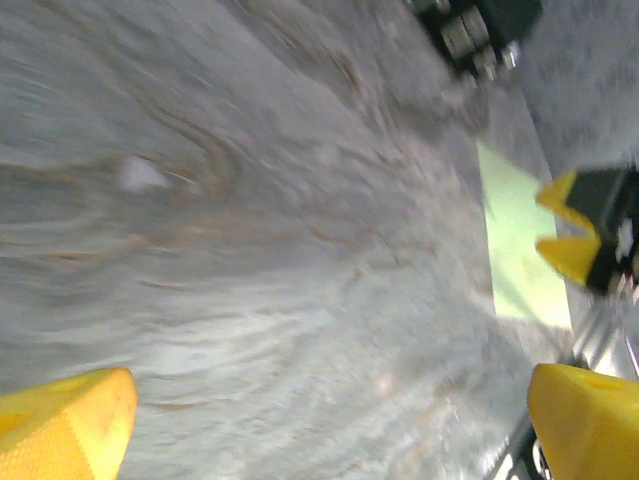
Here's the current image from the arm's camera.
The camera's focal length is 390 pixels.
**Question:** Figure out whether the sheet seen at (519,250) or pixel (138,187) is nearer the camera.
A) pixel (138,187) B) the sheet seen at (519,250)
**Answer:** A)

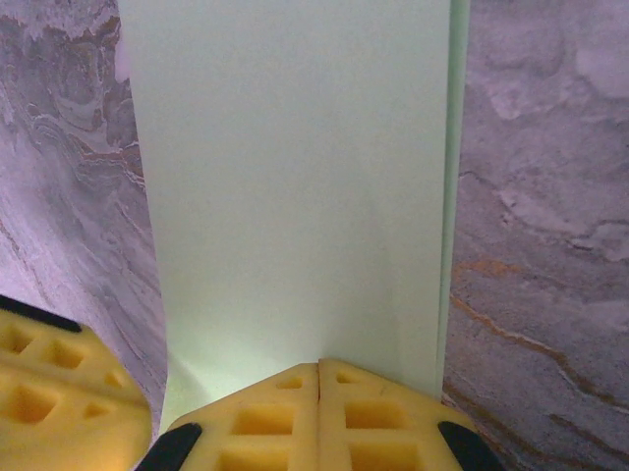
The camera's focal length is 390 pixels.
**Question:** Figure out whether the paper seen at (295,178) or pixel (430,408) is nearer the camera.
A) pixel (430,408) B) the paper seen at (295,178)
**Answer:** A)

